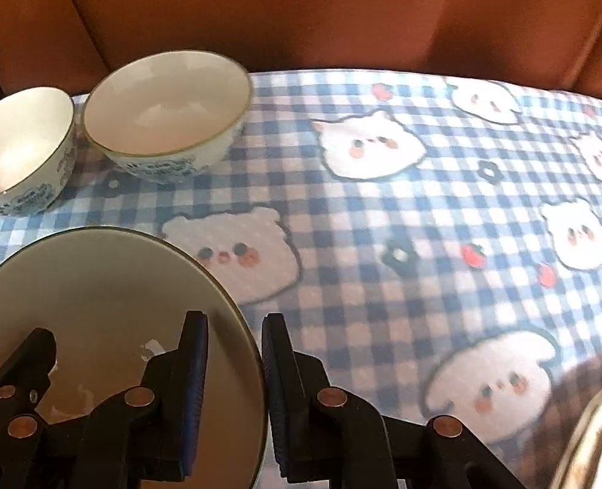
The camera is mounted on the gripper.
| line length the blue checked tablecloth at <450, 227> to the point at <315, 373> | 9.3 inches |
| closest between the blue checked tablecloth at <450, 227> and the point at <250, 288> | the point at <250, 288> |
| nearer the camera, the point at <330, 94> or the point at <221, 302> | the point at <221, 302> |
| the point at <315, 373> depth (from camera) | 3.6 inches |
